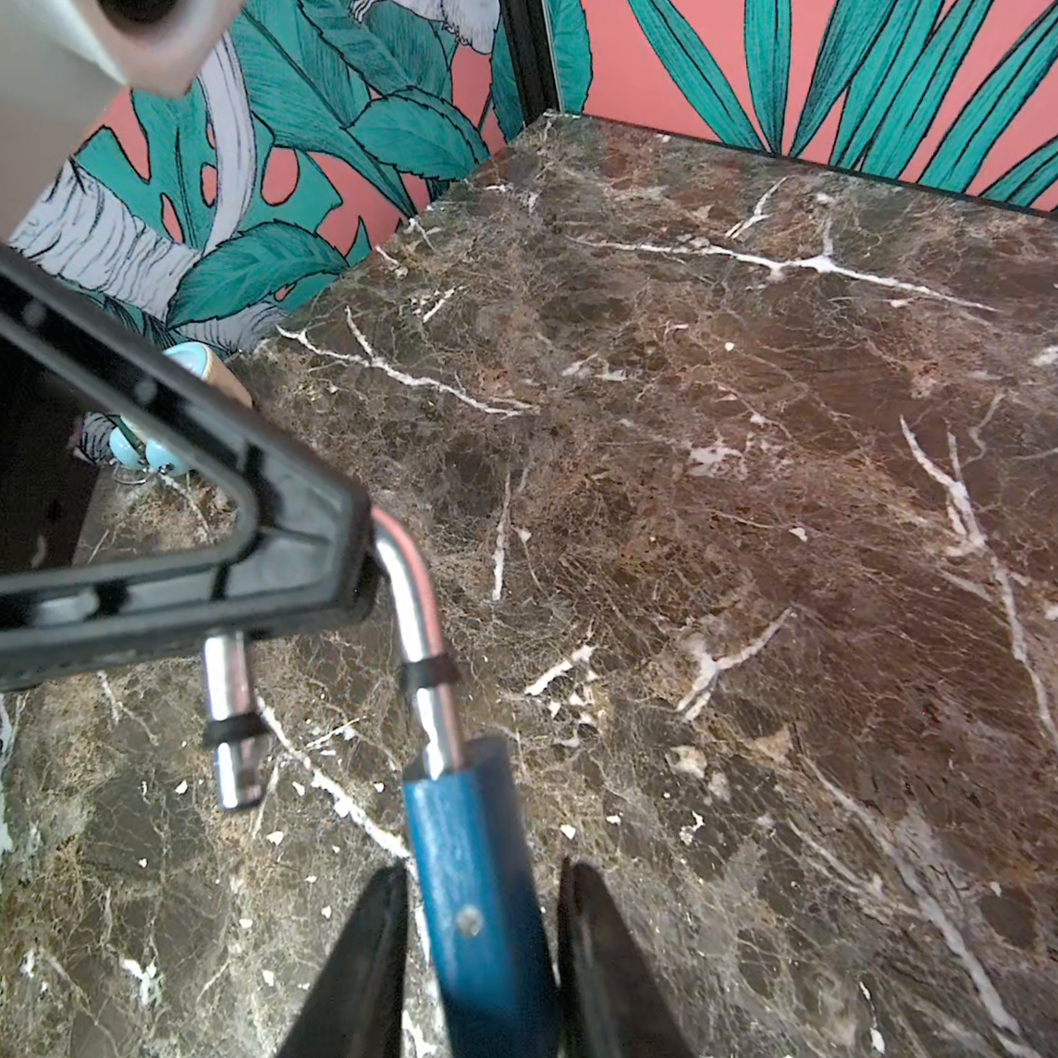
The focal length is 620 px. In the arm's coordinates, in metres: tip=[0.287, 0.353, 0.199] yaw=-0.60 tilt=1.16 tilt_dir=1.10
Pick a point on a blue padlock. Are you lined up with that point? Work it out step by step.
Blue padlock: at (475, 891)
Going straight down, the gripper lands at: (469, 898)
Offset right in the image ≈ 0.008 m
Offset up in the image ≈ -0.004 m
Image right, in the arm's axes = (cos(yaw), sin(yaw)) = (cos(-0.60), sin(-0.60)) = (0.825, -0.565)
Image up, in the arm's axes = (-sin(yaw), cos(yaw)) = (0.565, 0.825)
Move = offset right × image right + offset up × image up = 0.008 × (0.825, -0.565) + (-0.004) × (0.565, 0.825) = (0.004, -0.008) m
Goal = tip + move = (0.287, 0.353) + (0.004, -0.008) = (0.291, 0.345) m
Length of the move = √(0.004² + (-0.008)²) = 0.009 m
Lined up (within 0.02 m)? 0.009 < 0.02, so yes
